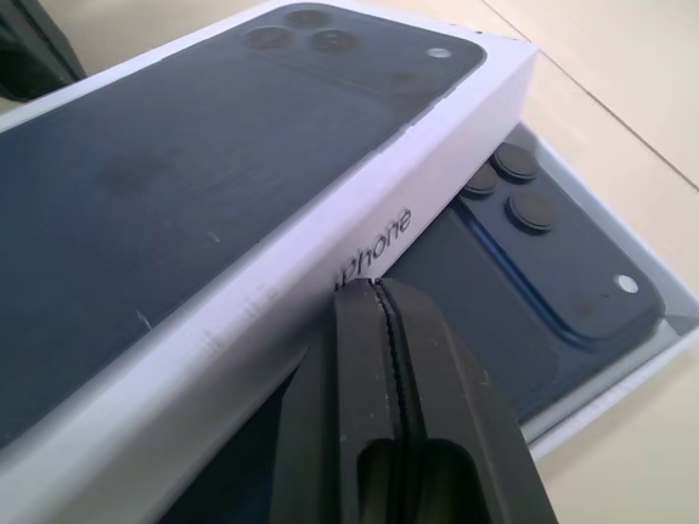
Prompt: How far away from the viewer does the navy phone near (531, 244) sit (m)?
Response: 0.135

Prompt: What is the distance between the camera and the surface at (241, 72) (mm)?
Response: 130

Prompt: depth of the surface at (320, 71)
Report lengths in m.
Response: 0.130

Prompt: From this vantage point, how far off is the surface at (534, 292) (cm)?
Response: 12.3

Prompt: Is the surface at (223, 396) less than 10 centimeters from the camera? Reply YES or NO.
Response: YES

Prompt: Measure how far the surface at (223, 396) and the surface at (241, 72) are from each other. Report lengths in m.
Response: 0.091

